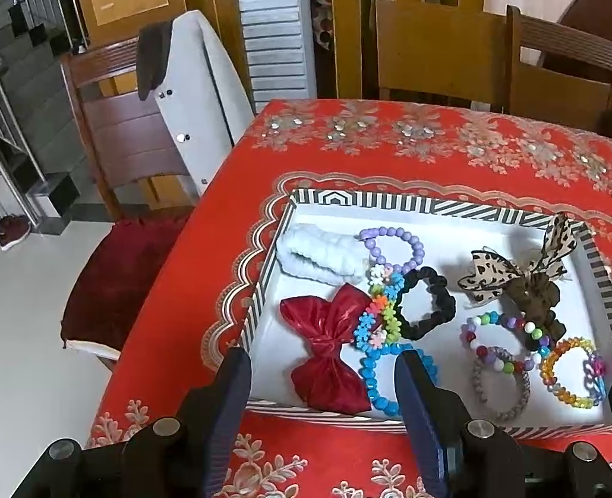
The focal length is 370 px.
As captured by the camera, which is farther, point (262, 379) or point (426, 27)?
point (426, 27)

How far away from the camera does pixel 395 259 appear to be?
0.35 m

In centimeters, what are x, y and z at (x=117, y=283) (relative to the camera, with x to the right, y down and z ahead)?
(-44.9, 7.6, 79.1)

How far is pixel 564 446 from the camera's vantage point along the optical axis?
0.20m

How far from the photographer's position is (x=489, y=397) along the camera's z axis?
24.4cm

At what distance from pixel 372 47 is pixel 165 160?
67.1 centimetres

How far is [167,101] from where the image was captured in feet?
2.62

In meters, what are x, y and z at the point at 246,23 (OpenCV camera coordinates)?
(-0.185, -0.682, 0.949)

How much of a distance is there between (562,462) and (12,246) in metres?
2.43

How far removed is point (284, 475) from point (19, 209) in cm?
236.5

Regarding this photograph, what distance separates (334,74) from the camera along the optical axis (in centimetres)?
114.3

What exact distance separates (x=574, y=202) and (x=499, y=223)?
0.555 ft

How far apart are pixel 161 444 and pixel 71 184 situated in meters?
2.27

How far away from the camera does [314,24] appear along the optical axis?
1067 mm

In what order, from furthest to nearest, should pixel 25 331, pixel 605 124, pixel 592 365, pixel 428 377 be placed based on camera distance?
pixel 25 331, pixel 605 124, pixel 592 365, pixel 428 377

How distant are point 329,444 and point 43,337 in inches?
59.85

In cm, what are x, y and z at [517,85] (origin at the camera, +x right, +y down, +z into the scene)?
(54.5, -43.7, 77.6)

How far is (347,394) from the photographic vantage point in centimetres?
24.9

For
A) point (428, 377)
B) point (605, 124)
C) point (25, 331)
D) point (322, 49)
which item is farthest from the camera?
point (25, 331)

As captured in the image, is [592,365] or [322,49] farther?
[322,49]

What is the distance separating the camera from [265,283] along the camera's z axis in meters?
0.31

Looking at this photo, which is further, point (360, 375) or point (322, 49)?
point (322, 49)

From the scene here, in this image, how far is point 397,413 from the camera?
0.809 ft
